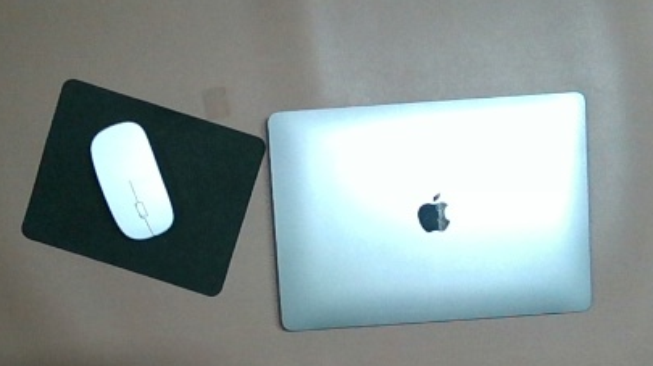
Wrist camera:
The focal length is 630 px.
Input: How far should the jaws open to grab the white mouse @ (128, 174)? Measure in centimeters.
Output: 5.5 centimeters
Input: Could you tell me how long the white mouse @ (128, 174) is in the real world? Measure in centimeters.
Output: 11.1 centimeters
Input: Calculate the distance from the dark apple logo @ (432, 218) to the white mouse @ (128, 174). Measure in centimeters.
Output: 29.4 centimeters
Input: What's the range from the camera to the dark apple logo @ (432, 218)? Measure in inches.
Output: 23.8 inches
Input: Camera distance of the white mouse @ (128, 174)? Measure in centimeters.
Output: 58.9 centimeters
